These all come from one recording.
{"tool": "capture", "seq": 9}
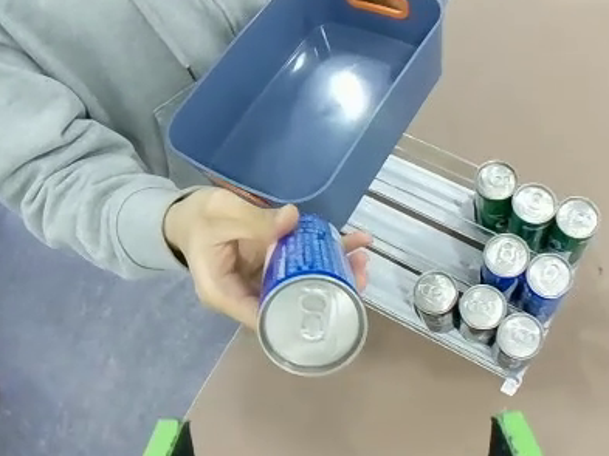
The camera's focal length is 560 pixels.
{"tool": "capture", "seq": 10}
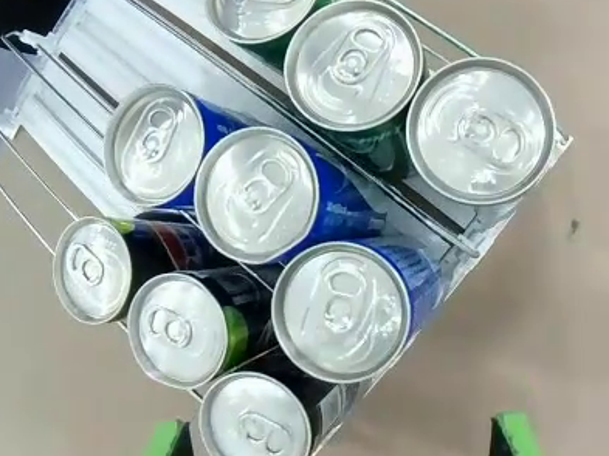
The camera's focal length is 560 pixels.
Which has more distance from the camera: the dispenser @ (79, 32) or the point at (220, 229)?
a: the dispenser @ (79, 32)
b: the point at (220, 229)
a
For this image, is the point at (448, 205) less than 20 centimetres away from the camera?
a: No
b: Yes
a
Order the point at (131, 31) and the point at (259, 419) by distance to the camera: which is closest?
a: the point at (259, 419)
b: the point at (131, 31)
a
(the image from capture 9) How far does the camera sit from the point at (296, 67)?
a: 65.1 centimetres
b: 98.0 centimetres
a
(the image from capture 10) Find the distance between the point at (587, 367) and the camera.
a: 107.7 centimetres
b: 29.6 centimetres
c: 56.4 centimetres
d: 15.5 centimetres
b
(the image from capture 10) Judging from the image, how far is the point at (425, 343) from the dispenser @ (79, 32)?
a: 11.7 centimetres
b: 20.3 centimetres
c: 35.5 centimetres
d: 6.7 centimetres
c
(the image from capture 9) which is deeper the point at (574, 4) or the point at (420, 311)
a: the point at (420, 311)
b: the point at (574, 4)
b
